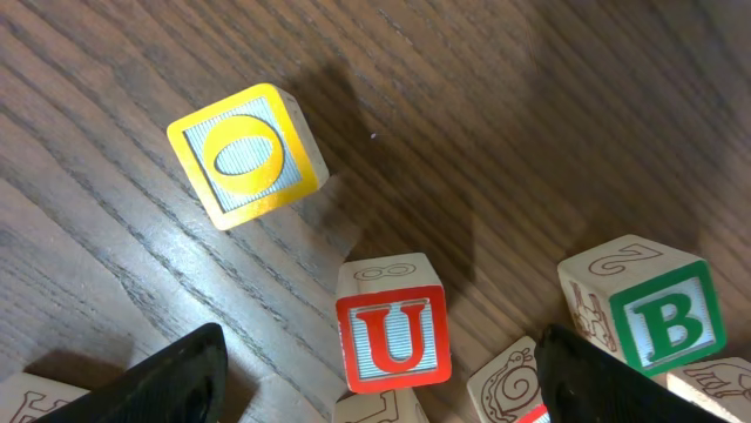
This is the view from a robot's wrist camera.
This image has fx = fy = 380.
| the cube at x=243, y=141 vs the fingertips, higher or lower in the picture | higher |
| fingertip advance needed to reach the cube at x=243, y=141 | 2 cm |
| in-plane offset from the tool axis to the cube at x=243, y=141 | left by 3 cm, then up by 5 cm |
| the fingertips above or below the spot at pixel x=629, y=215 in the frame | below |
